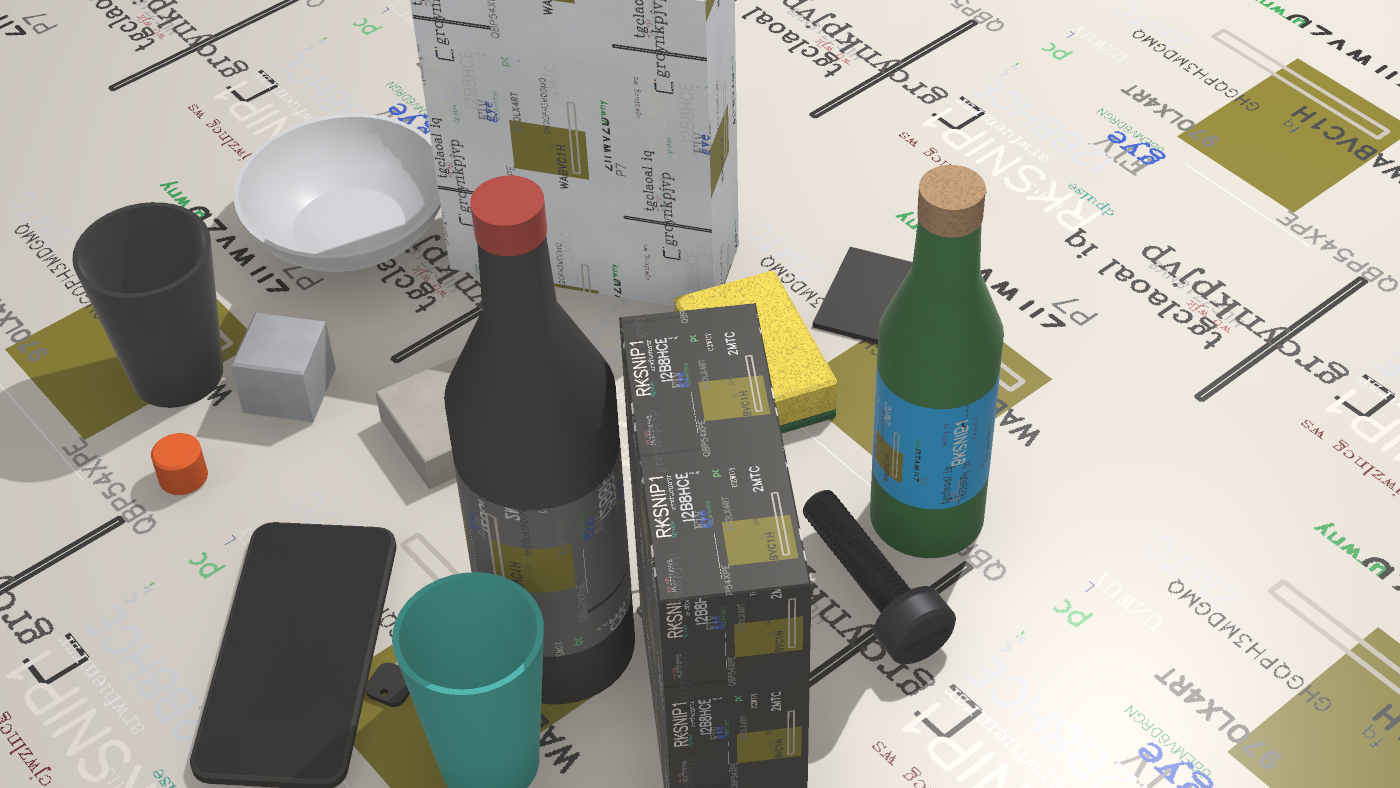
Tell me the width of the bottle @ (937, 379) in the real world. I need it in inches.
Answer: 2.3 inches, roughly.
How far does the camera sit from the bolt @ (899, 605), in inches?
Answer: The bolt @ (899, 605) sits about 43.3 inches away.
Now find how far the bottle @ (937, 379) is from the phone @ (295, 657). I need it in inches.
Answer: Around 13.7 inches.
